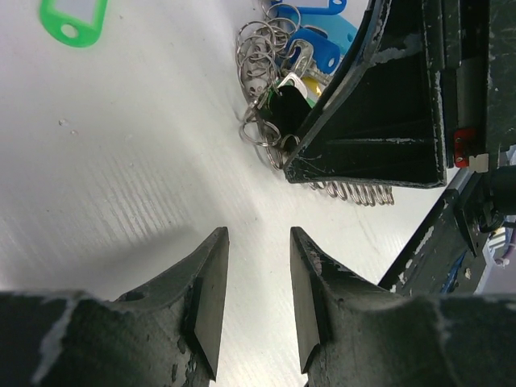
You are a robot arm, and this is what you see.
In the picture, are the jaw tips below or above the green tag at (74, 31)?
below
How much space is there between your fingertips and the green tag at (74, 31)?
0.117 m
